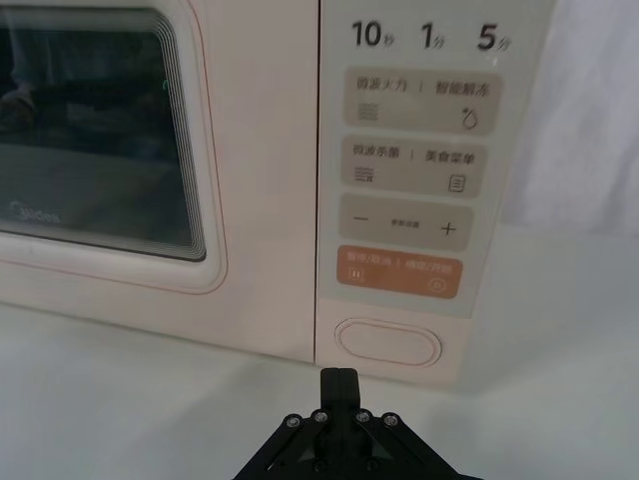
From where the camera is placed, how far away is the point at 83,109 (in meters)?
0.19

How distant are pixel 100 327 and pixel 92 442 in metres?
0.09

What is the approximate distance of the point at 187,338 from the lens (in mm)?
268

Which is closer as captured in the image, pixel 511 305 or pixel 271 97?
pixel 271 97

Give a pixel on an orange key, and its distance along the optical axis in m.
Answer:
(399, 272), 0.189 m

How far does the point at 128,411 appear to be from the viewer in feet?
0.72

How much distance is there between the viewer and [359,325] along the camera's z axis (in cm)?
21.1

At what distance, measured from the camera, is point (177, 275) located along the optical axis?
0.23 metres

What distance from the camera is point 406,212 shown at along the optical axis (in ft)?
0.57

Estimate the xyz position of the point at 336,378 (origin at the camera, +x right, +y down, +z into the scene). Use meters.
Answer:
(0.007, 0.054, 0.157)

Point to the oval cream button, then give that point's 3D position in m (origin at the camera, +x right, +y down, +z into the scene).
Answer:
[390, 344], at (0.039, 0.055, 0.213)

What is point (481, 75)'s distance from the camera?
142mm

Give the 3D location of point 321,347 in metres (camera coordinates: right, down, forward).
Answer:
(0.002, 0.060, 0.226)

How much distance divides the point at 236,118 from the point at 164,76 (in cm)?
3.8

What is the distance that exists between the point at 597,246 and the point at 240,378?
374 millimetres

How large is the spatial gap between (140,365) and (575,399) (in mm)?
269

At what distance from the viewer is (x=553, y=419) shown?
223mm

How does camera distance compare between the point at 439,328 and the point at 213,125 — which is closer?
the point at 213,125

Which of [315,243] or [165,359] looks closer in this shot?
[315,243]
